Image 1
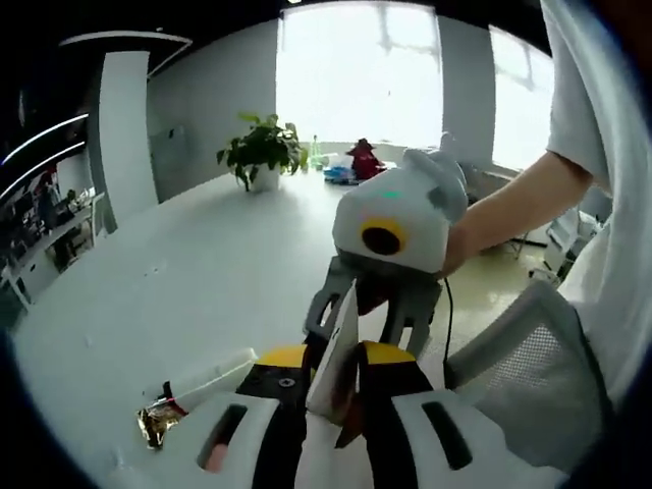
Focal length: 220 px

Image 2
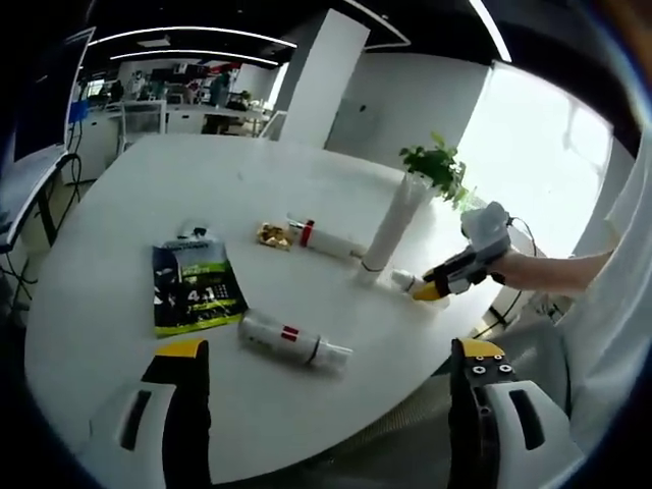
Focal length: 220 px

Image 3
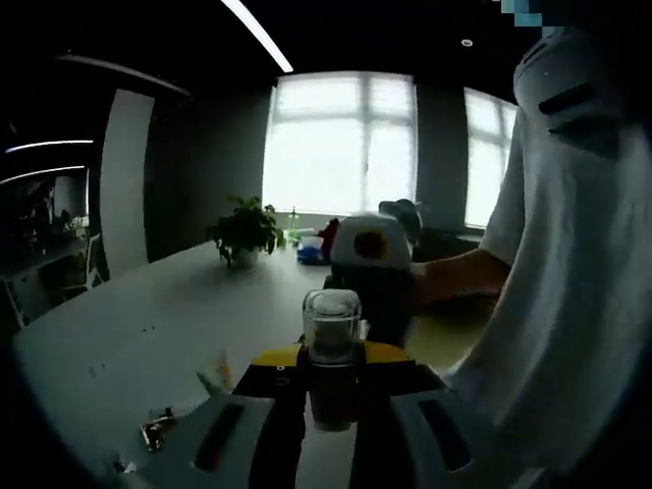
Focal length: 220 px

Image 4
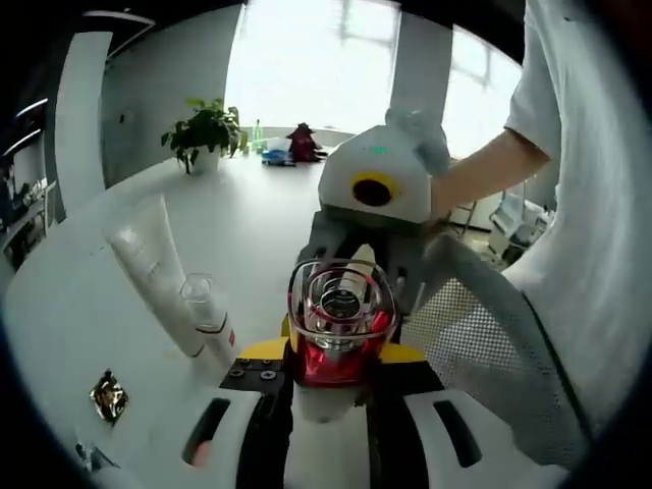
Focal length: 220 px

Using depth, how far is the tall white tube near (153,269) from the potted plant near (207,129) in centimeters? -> ~82.5cm
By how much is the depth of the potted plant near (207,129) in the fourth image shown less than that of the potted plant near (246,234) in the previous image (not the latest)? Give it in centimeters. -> 27.3cm
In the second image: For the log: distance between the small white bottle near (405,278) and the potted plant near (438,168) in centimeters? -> ~81.0cm
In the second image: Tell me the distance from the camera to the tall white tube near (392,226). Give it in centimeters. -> ~28.8cm
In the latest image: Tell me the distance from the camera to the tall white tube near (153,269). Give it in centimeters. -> ~11.6cm
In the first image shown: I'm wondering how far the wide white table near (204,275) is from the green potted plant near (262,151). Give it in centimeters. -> ~58.8cm
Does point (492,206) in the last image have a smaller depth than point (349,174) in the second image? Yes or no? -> No
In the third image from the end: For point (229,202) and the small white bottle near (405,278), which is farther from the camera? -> Point (229,202)
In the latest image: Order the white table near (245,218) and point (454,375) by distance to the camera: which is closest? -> Point (454,375)
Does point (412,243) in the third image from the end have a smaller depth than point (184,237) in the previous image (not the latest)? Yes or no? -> Yes
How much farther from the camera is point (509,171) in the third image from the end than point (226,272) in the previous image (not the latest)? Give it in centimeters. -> 69.9cm
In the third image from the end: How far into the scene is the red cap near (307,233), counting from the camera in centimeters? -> ~36.7cm
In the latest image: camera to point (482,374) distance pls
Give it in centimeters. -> ~13.5cm
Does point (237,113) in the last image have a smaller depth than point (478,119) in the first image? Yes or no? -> Yes
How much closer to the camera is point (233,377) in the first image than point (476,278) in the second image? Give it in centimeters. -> 8.2cm
